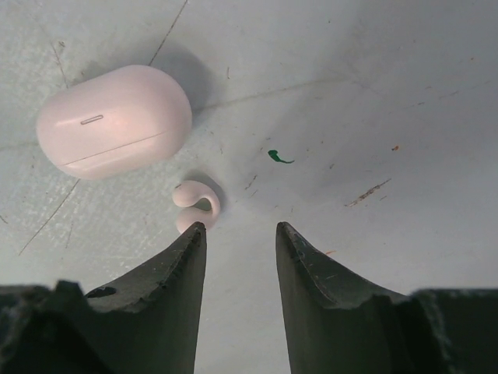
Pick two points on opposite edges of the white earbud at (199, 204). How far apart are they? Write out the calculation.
Actual span: about 1.8 cm
Edges: (183, 207), (219, 201)
Span in the image = sqrt((219 - 183)^2 + (207 - 201)^2) = 36 px
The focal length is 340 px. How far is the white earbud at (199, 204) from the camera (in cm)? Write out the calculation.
Distance = focal length * actual span / span in the image = 340 * 1.8 / 36 = 17.0 cm
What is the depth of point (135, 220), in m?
0.182
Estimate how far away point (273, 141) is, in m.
0.151
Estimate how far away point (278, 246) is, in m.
0.131
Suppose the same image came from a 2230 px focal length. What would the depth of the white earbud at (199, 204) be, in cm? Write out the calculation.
Distance = focal length * actual span / span in the image = 2230 * 1.8 / 36 = 111.5 cm
